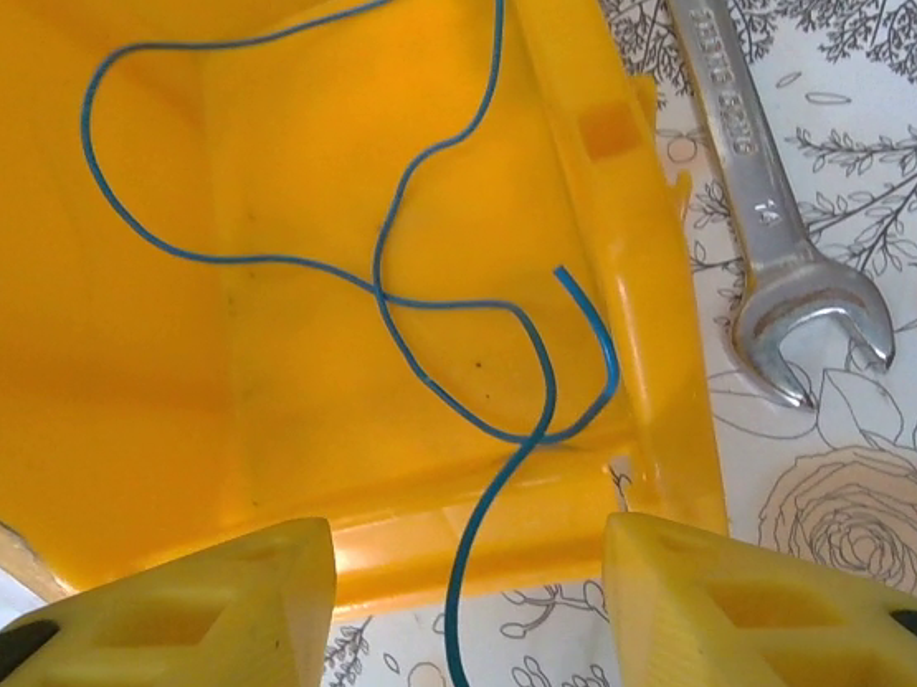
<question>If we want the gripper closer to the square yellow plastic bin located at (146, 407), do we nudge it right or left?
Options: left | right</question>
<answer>left</answer>
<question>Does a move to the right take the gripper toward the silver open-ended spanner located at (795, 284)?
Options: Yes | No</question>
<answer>Yes</answer>
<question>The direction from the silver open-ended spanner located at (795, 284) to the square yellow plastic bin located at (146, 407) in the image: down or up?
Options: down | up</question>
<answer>down</answer>
